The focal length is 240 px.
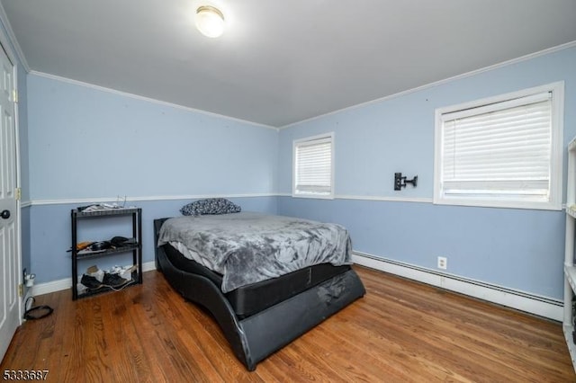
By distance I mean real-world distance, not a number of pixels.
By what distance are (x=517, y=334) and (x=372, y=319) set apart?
3.51 feet

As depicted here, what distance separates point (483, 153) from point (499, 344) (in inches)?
67.9

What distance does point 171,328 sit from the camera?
1918 millimetres

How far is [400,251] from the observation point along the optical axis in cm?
305

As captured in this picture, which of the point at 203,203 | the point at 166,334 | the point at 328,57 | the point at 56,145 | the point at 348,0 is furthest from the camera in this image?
the point at 203,203

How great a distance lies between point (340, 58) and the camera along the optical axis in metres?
2.21

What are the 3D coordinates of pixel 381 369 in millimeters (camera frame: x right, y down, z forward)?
(589, 1124, 1513)

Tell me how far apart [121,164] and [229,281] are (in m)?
2.40

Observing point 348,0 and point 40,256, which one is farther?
point 40,256

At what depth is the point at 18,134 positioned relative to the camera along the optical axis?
1.96 meters

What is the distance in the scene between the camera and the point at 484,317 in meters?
2.10

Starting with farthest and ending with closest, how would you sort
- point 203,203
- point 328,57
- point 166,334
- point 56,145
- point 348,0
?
point 203,203
point 56,145
point 328,57
point 166,334
point 348,0

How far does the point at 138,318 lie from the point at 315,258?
63.5 inches

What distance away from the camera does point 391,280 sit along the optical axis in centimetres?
294

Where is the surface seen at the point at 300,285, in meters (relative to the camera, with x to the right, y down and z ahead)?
(0.10, 0.78, 1.99)

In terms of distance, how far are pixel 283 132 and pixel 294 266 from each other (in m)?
3.28

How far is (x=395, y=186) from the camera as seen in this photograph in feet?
9.98

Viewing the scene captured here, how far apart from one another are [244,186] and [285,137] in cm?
128

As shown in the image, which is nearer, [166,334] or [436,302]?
[166,334]

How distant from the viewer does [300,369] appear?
1500 millimetres

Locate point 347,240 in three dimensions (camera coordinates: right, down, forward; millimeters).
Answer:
(622, 510, 2486)

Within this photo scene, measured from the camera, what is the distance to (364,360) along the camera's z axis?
1.59 meters

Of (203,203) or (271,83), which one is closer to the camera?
(271,83)
